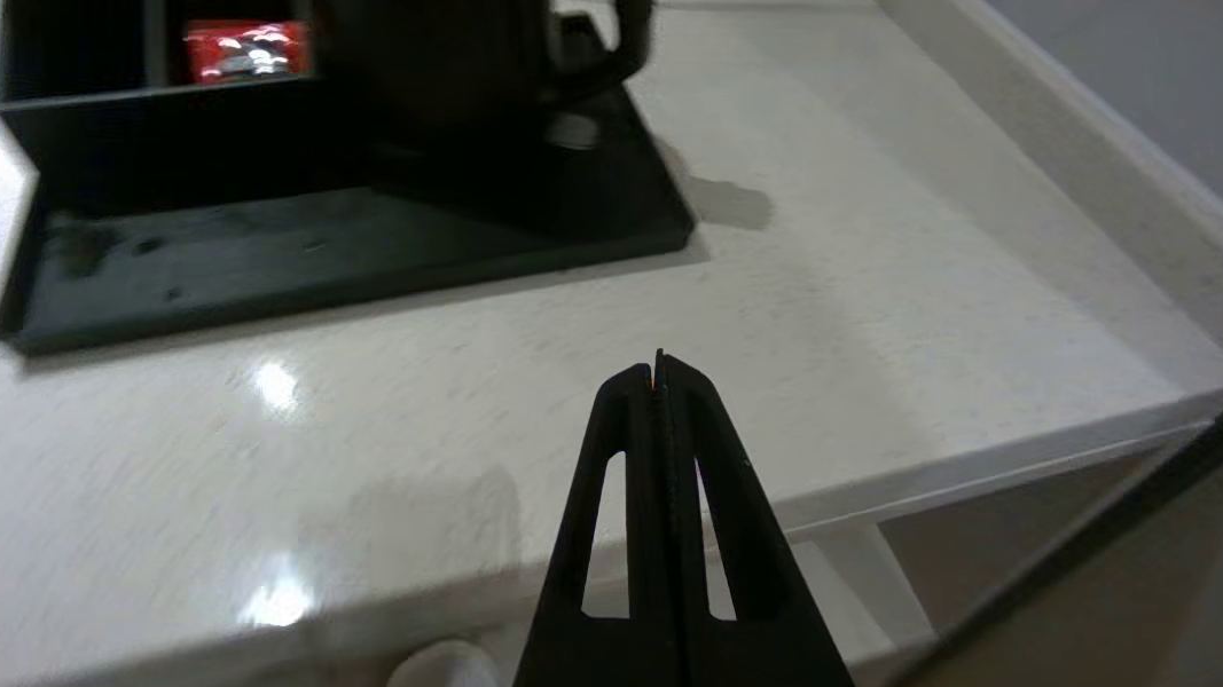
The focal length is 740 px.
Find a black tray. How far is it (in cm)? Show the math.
Location: (315, 259)
Opposite edges: (9, 266), (660, 158)
Size in pixels = sqrt((660 - 9)**2 + (266 - 158)**2) = 660 px
Real size ~ 34.3 cm
Depth = focal length * real size / size in pixels = 740 * 34.3 / 660 = 38.5 cm
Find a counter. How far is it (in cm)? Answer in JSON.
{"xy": [431, 436], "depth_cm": 32.8}
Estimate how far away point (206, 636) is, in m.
0.272
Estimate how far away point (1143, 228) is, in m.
0.419
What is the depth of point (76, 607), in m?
0.277
